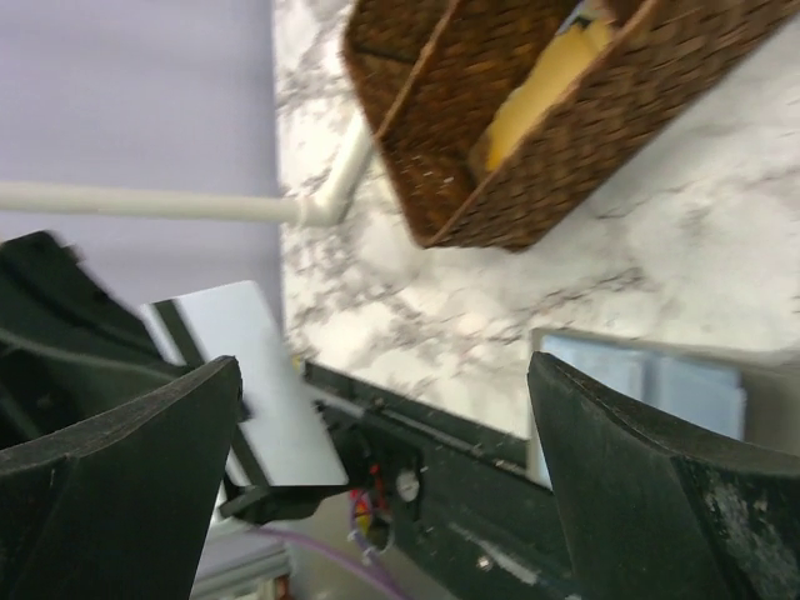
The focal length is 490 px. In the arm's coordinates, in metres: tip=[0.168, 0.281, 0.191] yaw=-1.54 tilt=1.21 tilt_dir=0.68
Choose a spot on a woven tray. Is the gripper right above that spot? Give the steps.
Woven tray: pixel (673, 46)
Going straight down, the gripper lands at: (690, 333)
Offset right in the picture: about 0.022 m (measured in the arm's xy plane; from this camera angle, the point appears left of the landing spot)
Offset up in the picture: about 0.118 m
Picture right, in the arm's axes = (cos(yaw), sin(yaw)) = (cos(-1.54), sin(-1.54)) = (0.031, -1.000)
Picture up, in the arm's axes = (-sin(yaw), cos(yaw)) = (1.000, 0.031)
Move = offset right * picture right + offset up * picture up = 0.022 * (0.031, -1.000) + 0.118 * (1.000, 0.031) = (0.119, -0.018) m
Goal = tip + move = (0.168, 0.281) + (0.119, -0.018) = (0.287, 0.263) m
Length of the move = sqrt(0.119^2 + (-0.018)^2) = 0.120 m
Lined up (within 0.02 m)? 0.120 >= 0.02, so no
